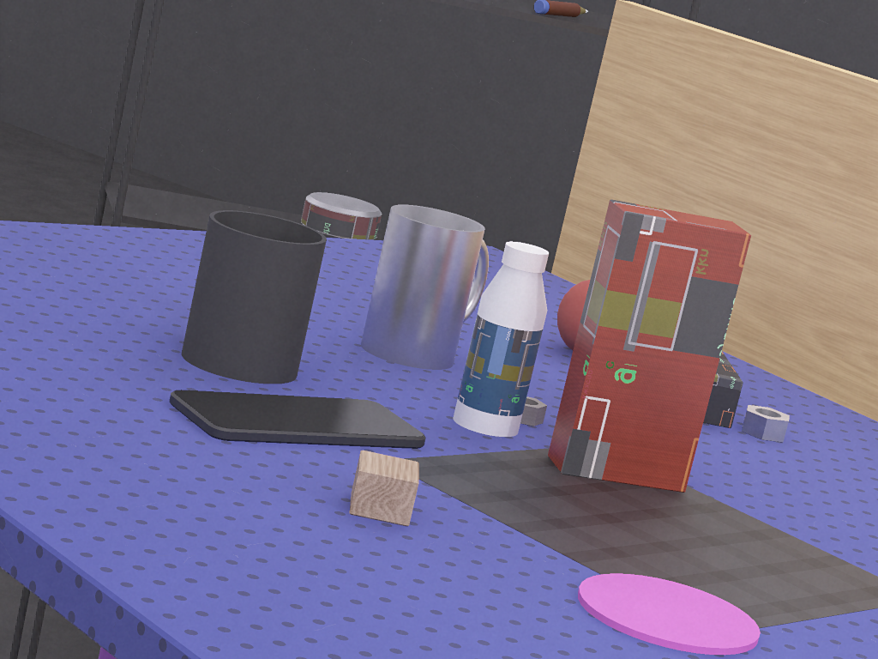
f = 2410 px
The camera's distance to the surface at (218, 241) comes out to 1.63 m.
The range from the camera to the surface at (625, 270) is 1.56 m.
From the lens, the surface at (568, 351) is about 1.94 m away.
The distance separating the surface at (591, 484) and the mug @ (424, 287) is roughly 0.25 m.
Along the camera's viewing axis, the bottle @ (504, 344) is 1.63 m out.
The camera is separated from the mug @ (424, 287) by 1.76 m.
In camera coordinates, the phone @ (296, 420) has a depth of 1.54 m.
